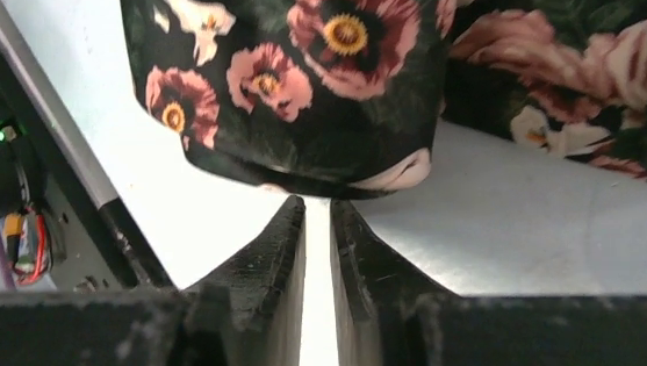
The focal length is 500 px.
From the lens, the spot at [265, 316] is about 6.8 centimeters away.
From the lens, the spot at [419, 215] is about 13.6 centimeters away.
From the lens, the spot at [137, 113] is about 19.8 centimeters away.
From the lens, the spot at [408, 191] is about 13.5 centimeters away.
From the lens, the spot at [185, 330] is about 3.9 centimeters away.
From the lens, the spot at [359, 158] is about 9.5 centimeters away.
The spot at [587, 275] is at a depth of 11.5 centimeters.
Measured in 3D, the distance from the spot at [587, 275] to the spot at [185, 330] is 10.4 centimeters.
